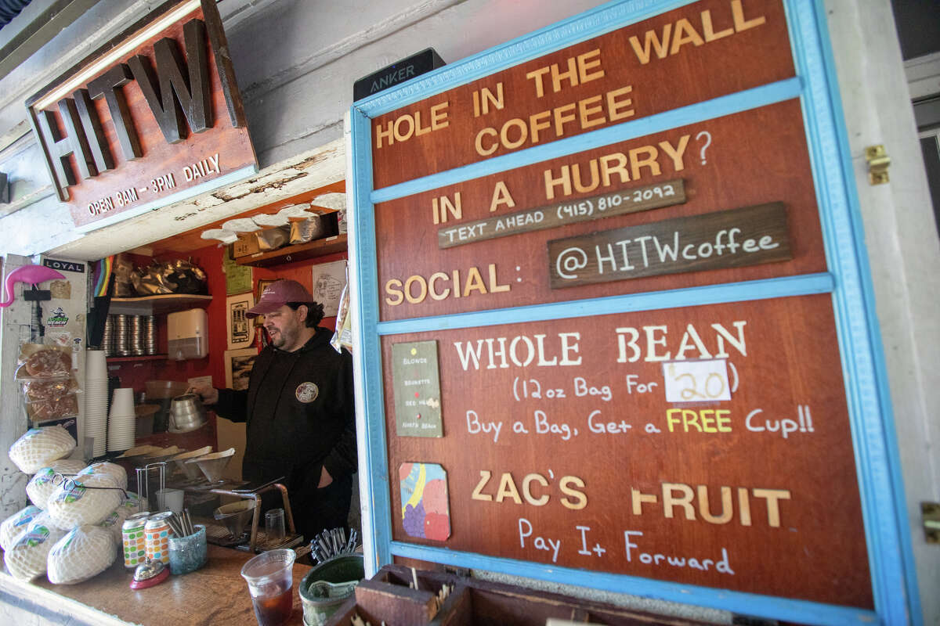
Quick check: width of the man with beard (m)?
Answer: 0.45 m
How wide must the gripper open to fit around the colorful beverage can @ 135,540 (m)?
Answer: 0.06 m
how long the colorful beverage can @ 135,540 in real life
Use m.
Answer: 0.13 m
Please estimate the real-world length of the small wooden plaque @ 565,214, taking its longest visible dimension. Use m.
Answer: 0.38 m
